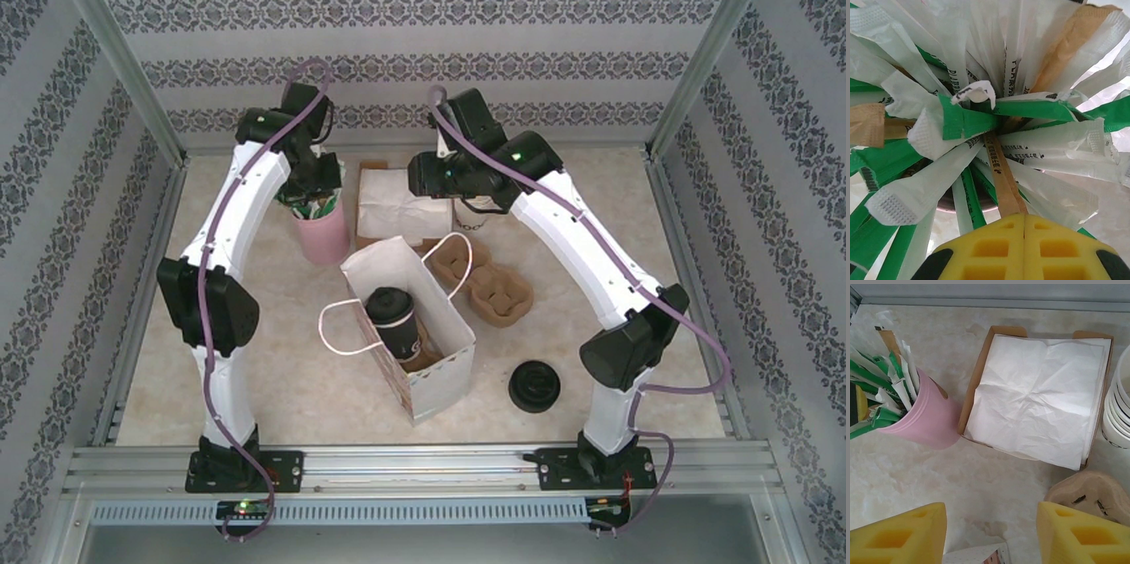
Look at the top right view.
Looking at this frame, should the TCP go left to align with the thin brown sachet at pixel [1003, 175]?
Yes
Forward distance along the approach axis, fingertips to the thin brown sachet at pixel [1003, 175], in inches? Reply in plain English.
The approach depth from the fingertips to the thin brown sachet at pixel [1003, 175] is about 1.0 in.
